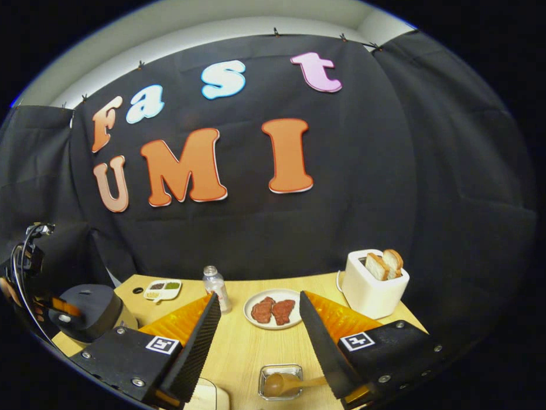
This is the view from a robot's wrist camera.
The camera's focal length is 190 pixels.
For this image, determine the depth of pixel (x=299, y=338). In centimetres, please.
38.0 centimetres
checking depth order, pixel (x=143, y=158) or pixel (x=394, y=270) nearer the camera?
pixel (x=394, y=270)
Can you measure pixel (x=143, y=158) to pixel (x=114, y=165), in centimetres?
19.2 centimetres
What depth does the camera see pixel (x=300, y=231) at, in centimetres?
72.2 centimetres
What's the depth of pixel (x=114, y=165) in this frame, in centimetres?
64.3 centimetres
